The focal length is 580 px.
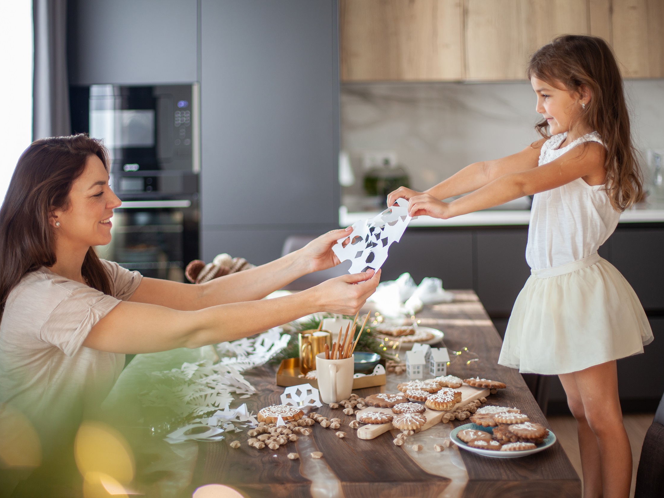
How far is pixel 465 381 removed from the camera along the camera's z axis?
1.14 metres

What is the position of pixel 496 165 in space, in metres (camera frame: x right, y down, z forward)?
(0.46, -0.23, 1.62)

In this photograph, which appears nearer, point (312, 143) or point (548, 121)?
point (548, 121)

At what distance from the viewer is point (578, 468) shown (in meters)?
2.26

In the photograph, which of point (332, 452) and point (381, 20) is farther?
point (381, 20)

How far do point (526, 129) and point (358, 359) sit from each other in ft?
9.92

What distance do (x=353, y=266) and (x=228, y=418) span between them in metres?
0.40

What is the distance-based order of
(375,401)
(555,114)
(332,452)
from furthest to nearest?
1. (555,114)
2. (375,401)
3. (332,452)

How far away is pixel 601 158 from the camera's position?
1374 mm

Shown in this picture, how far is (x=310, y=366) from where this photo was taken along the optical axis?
1280 millimetres

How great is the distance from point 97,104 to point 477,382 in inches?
117

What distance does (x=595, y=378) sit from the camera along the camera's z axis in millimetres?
1320

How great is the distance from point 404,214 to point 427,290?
84cm

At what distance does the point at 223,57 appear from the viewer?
3282mm

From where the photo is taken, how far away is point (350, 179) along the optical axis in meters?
3.84

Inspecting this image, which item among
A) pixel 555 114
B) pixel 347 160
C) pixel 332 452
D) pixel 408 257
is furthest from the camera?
pixel 347 160

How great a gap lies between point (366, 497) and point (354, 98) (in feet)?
11.2

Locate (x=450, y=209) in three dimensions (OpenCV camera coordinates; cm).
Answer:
(26, -9, 130)

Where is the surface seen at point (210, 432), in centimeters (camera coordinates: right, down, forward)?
(-20, 30, 96)

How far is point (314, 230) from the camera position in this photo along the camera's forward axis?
3335 millimetres

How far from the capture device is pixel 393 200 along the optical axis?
4.45 ft

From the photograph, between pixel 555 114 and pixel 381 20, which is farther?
pixel 381 20

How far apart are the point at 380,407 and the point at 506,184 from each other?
1.96ft
